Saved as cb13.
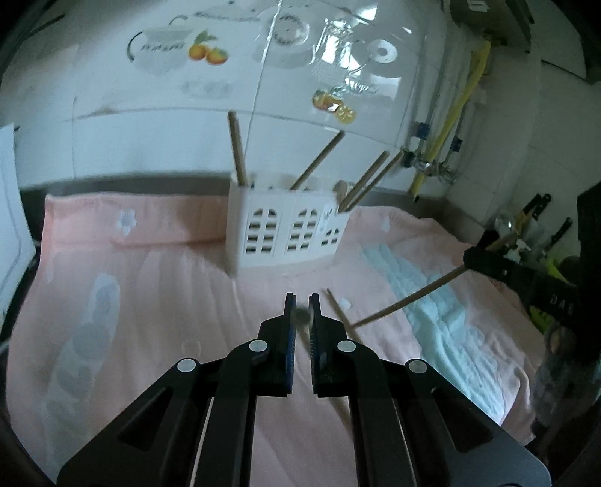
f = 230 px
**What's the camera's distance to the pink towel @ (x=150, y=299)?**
25.1 cm

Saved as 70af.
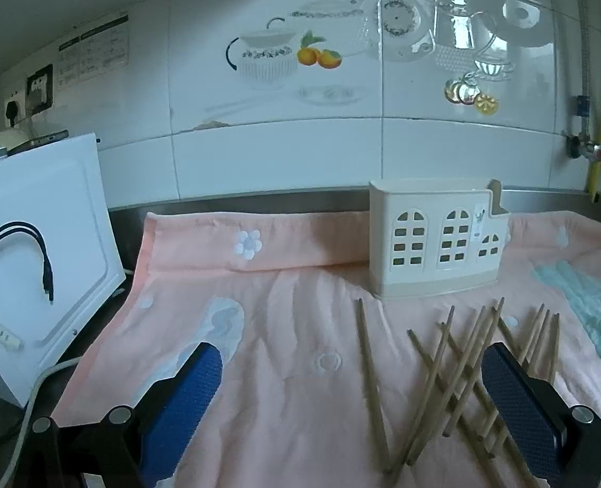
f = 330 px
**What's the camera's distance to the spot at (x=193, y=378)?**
9.1 cm

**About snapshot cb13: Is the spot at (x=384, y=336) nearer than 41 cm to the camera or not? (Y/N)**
Y

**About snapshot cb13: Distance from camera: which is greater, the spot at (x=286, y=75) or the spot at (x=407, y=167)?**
the spot at (x=407, y=167)

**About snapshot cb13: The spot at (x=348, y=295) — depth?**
35.9 cm

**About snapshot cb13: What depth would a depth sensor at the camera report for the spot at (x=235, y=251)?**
31.0 cm

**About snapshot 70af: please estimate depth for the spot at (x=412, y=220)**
36.2 cm

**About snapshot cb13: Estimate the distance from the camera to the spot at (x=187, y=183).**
33.8 cm

